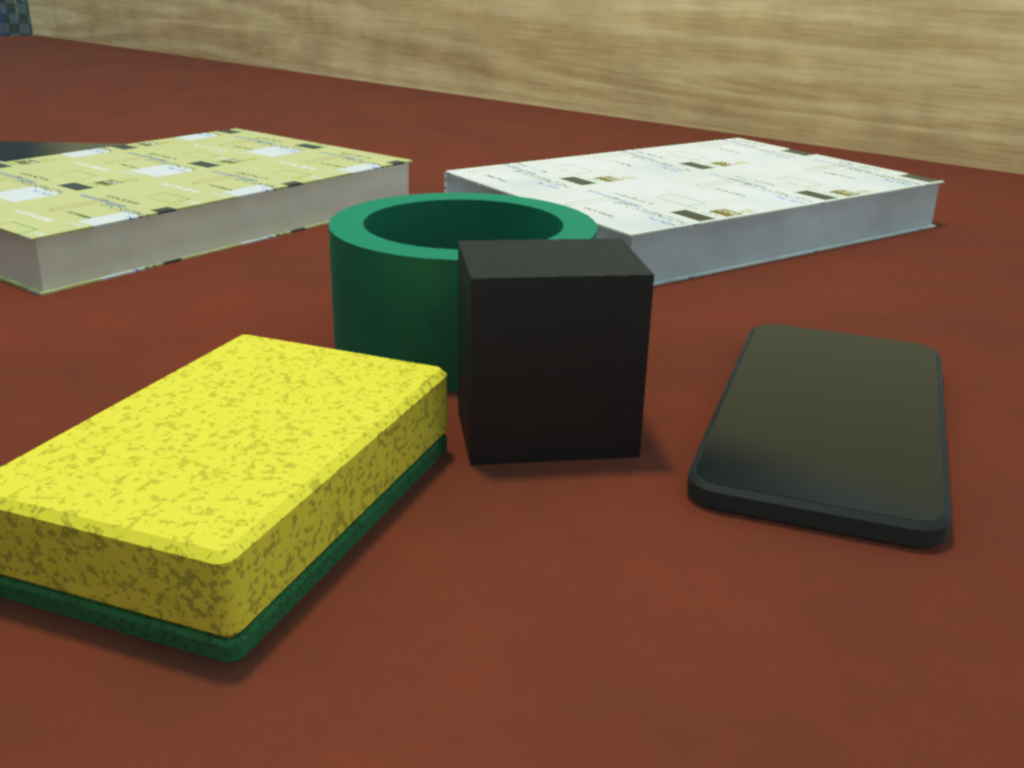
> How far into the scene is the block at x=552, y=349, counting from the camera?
Looks like 29.7 cm.
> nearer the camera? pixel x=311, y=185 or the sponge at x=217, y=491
That's the sponge at x=217, y=491.
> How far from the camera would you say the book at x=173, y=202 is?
About 49.9 cm.
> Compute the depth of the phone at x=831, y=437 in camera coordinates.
Estimated at 31.3 cm.
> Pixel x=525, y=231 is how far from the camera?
Depth: 41.8 cm.
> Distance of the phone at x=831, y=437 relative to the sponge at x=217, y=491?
Around 18.4 cm.
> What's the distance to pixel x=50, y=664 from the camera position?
Looks like 22.0 cm.
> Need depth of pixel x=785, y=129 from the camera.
That's 85.4 cm.
